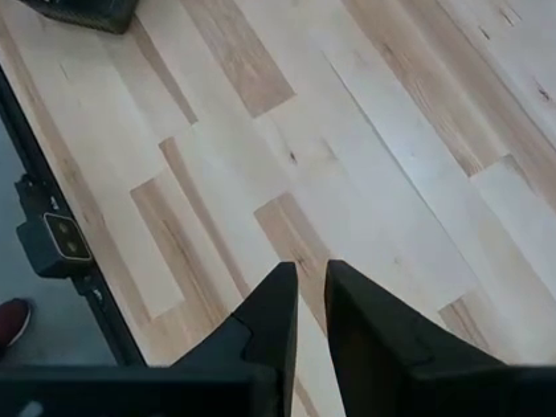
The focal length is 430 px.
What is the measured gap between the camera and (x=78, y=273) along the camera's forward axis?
0.361 meters

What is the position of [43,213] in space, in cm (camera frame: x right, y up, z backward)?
(-19.5, -0.4, -35.3)

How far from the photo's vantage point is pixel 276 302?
0.263 ft

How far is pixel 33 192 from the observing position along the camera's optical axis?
365 mm

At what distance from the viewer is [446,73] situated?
39.3 centimetres

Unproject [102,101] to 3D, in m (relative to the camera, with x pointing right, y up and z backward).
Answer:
(-0.167, 0.102, -0.405)

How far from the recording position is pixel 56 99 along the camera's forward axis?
408 millimetres

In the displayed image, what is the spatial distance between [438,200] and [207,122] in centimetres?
21.7

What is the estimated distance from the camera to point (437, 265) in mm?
361

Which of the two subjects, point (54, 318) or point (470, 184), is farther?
point (54, 318)

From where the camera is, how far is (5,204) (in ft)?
4.253

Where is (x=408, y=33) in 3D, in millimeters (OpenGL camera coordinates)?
(122, 163, -403)

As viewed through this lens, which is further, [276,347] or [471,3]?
[471,3]

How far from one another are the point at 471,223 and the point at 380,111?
0.409 feet

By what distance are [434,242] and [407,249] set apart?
0.024 meters

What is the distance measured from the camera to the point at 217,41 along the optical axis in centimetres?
41.1

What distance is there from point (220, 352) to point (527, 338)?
363 mm

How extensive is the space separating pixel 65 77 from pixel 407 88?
324 mm

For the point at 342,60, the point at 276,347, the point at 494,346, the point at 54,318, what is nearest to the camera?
the point at 276,347

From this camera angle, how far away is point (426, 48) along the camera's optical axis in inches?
15.71

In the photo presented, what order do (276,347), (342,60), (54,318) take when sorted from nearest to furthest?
(276,347) → (342,60) → (54,318)

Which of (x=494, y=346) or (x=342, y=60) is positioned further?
(x=342, y=60)

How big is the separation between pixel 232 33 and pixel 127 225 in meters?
0.206
